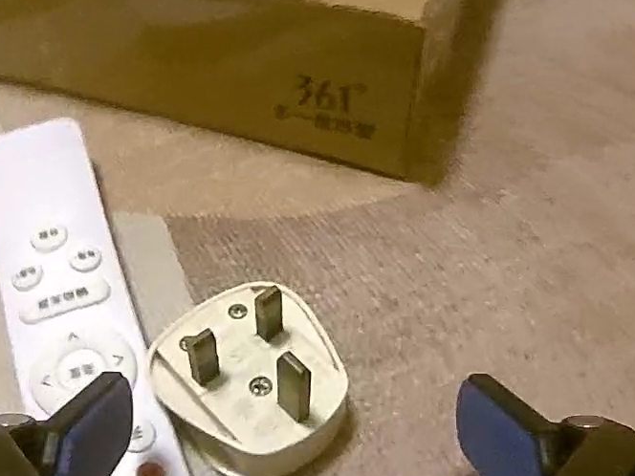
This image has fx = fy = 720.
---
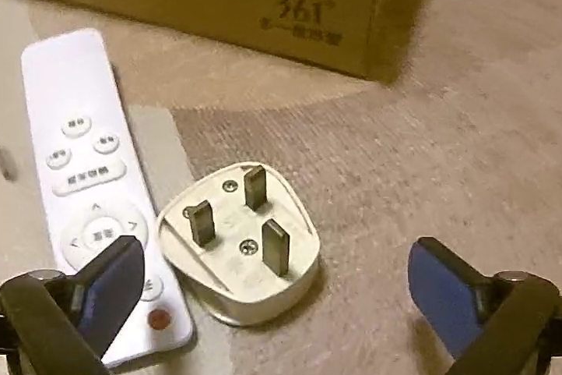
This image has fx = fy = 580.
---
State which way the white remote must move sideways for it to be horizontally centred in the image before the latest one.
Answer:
Right
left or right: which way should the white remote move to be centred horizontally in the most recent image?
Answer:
Right
